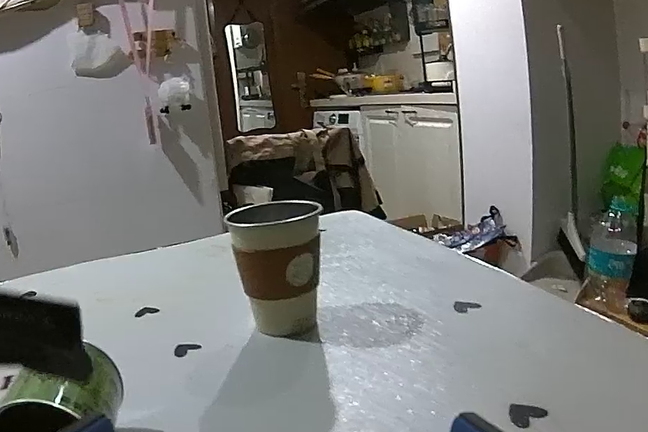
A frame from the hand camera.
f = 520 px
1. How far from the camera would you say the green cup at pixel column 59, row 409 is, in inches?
About 9.8 in.
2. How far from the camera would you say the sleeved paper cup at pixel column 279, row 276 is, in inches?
About 16.6 in.
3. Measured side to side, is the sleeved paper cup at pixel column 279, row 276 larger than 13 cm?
No
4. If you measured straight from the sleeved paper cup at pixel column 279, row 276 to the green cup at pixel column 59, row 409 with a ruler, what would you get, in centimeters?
Just about 22.0 cm.
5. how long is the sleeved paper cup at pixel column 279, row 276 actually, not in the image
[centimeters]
About 12.1 cm.
